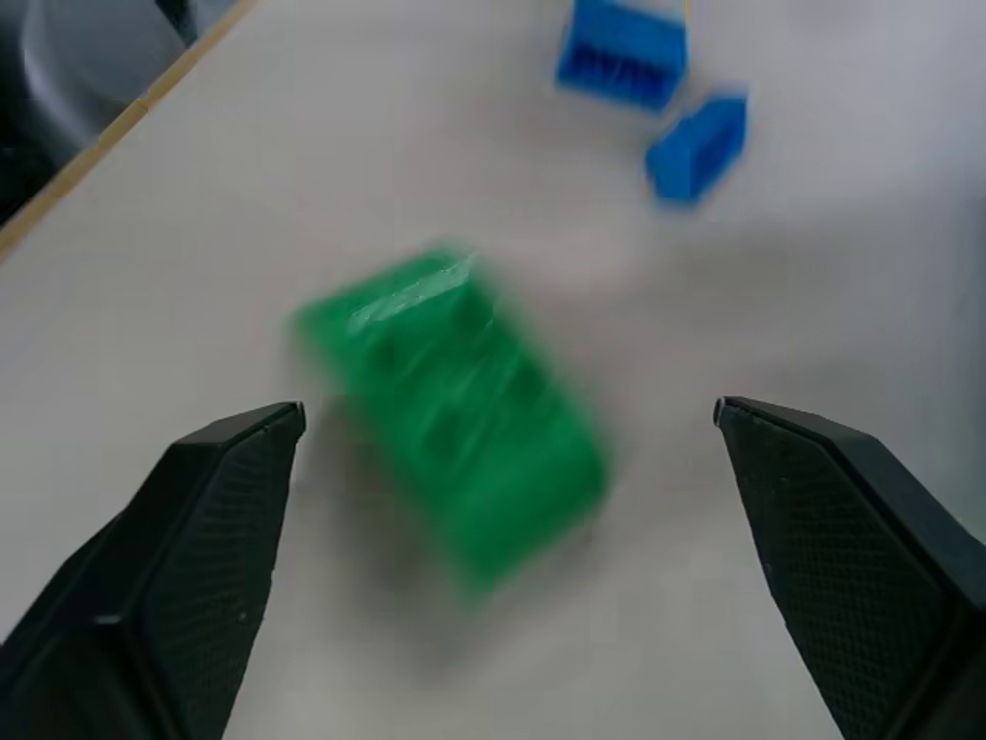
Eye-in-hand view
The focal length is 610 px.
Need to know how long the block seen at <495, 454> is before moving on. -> Roughly 5.7 cm.
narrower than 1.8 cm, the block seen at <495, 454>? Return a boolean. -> False
